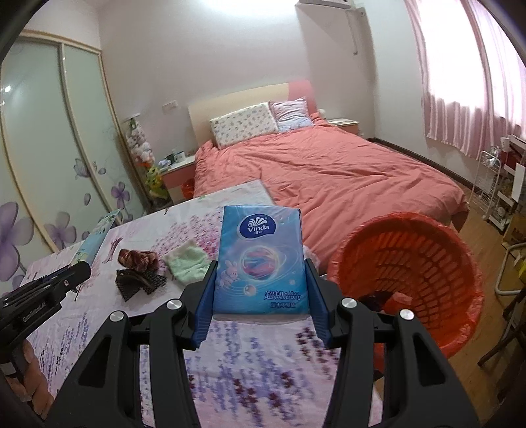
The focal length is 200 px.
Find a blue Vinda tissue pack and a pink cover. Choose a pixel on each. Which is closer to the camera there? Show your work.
Blue Vinda tissue pack: at (259, 250), depth ≈ 10.6 cm
Pink cover: at (328, 171), depth ≈ 110.0 cm
Compare the depths: 10.6 < 110.0
Answer: blue Vinda tissue pack
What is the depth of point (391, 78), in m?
1.858
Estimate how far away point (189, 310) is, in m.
0.073
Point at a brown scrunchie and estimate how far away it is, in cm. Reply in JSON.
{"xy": [136, 258], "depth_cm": 27.6}
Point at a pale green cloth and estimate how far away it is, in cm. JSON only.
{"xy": [187, 263], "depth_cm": 31.4}
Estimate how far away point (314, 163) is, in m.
1.245
